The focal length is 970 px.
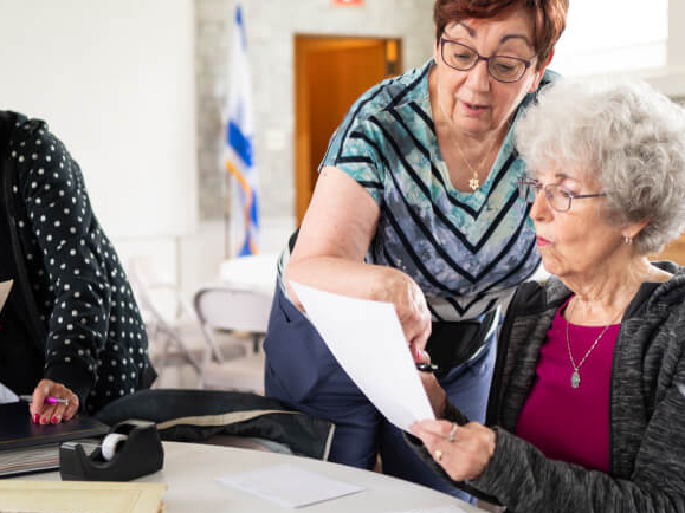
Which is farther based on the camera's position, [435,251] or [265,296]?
[265,296]

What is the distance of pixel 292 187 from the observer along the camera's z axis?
27.3 feet

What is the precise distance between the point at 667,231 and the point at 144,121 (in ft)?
21.0

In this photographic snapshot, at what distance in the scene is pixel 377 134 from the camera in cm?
173

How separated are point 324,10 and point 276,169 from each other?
57.1 inches

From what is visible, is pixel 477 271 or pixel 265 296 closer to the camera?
pixel 477 271

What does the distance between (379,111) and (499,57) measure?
24cm

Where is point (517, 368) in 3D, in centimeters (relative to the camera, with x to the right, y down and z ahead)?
(29, 19, 165)

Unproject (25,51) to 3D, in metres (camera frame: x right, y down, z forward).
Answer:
(-2.32, -1.50, 7.06)

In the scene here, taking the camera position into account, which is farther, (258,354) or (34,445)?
(258,354)

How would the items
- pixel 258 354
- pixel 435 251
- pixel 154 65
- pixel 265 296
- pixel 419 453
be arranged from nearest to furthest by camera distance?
pixel 419 453, pixel 435 251, pixel 265 296, pixel 258 354, pixel 154 65

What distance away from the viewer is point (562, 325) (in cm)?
164

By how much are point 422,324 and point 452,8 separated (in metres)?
0.58

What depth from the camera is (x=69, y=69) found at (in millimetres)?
7229

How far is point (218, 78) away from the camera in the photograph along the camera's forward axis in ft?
25.8

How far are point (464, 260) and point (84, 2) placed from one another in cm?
616

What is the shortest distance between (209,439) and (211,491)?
1.46ft

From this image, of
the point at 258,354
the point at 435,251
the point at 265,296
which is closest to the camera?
the point at 435,251

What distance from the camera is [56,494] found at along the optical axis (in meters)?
1.27

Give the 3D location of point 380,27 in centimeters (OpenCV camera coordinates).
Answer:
(33, -203, 866)

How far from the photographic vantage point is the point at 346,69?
31.8ft

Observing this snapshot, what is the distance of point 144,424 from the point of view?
1455mm

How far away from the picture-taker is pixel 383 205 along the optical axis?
69.4 inches
